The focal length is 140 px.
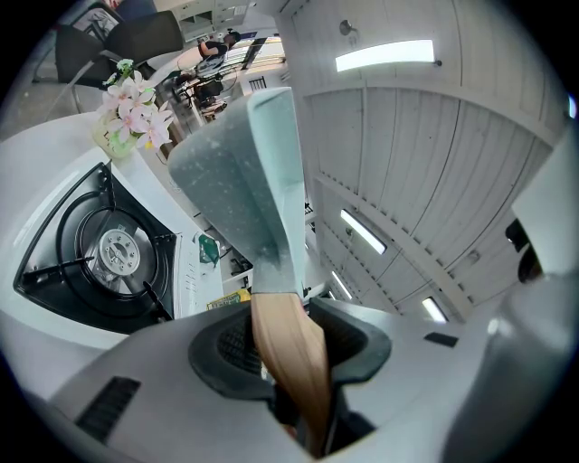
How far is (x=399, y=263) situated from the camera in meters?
2.20

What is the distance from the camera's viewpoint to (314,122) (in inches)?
104.68

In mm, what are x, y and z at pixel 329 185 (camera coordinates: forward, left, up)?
(3197, -1028, 1129)

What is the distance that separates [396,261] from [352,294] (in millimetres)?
2646

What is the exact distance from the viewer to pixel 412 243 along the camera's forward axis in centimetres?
176.2

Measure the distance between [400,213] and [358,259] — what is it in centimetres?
200.1

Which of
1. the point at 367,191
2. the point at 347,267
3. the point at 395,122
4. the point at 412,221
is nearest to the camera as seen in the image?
the point at 395,122

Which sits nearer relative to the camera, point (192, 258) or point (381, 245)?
point (192, 258)

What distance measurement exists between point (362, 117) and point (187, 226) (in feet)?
8.49

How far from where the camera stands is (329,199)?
368.0cm

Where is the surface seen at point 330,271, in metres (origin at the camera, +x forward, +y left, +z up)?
(5.006, -1.636, -1.560)

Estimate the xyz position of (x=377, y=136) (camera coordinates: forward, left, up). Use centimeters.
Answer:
(156.6, -133.1, 142.0)

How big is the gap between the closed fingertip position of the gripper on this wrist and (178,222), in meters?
0.50

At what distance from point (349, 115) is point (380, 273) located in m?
3.42

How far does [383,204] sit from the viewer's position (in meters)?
2.15

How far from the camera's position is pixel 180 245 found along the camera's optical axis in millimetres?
271

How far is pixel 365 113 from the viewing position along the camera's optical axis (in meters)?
1.49

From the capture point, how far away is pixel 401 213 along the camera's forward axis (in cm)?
184.4

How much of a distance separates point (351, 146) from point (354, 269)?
11.285 feet

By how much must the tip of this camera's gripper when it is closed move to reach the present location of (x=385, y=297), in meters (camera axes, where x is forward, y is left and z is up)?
(2.759, -2.504, -1.642)

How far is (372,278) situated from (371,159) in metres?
2.99

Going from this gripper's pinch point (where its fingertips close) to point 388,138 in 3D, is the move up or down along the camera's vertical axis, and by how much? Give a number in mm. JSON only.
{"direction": "up", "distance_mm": 1354}

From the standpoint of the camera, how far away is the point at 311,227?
5189mm

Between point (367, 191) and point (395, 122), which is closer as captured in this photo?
point (395, 122)

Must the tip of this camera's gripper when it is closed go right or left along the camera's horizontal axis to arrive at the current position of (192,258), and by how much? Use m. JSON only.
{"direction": "left", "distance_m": 0.241}

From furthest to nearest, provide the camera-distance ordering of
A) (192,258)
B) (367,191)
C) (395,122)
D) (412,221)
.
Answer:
(367,191) > (412,221) > (395,122) > (192,258)
